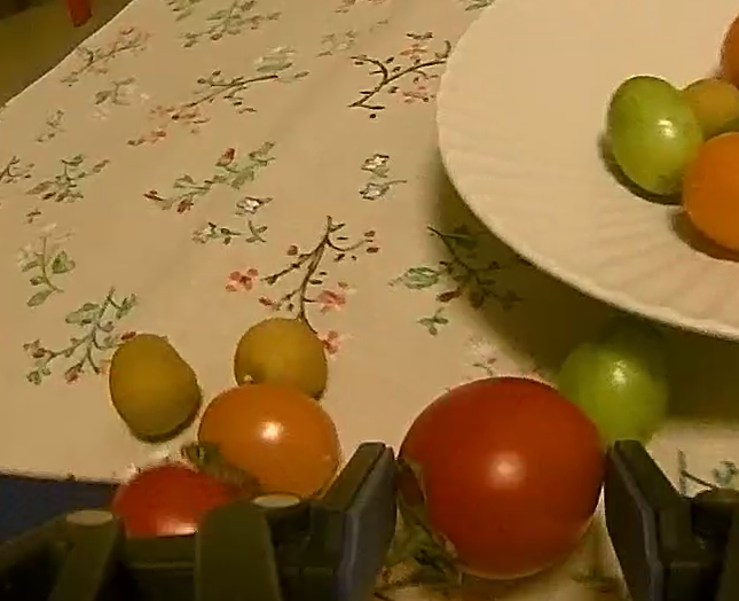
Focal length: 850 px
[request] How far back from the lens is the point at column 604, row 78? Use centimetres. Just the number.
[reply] 27
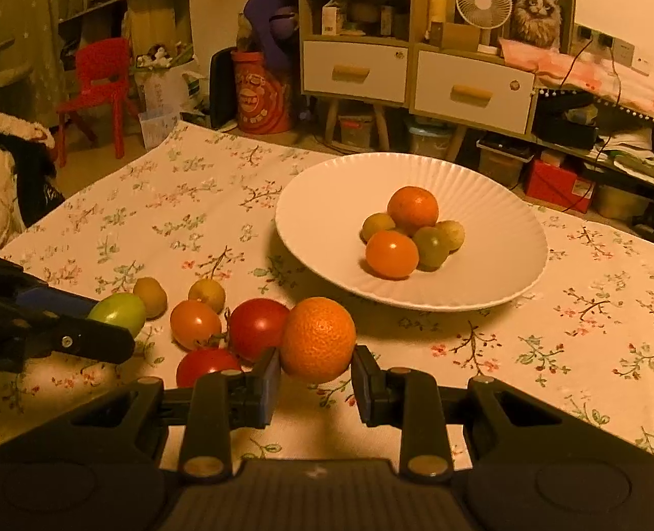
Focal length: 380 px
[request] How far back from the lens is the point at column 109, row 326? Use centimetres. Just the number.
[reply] 15
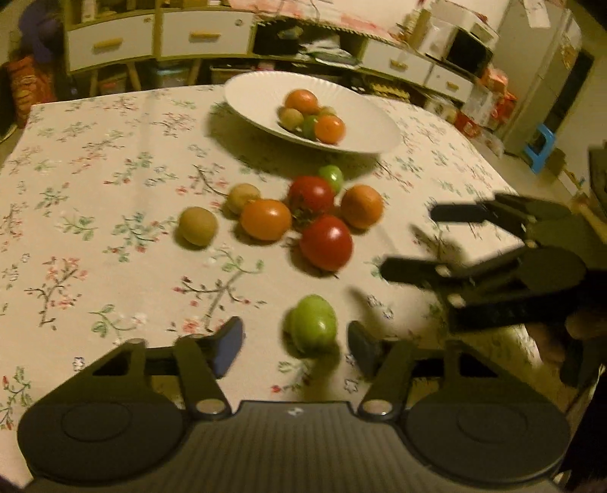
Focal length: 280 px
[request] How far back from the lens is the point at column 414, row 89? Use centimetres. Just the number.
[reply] 136
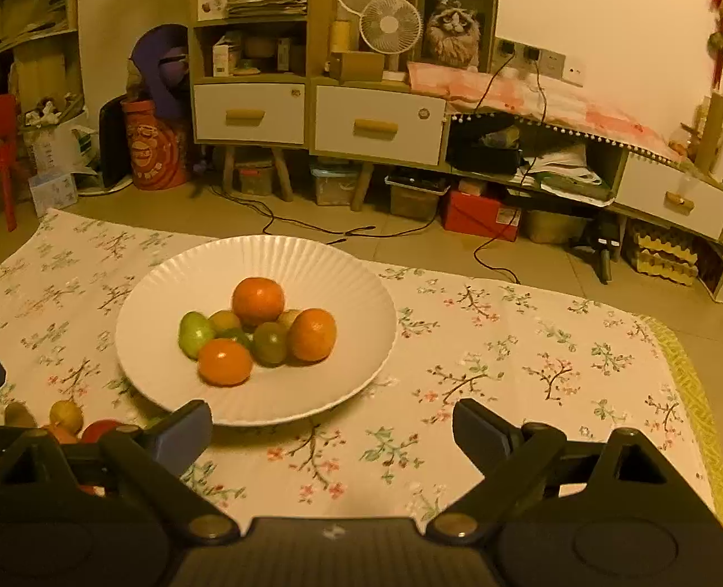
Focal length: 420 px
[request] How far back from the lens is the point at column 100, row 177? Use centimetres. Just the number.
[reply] 132
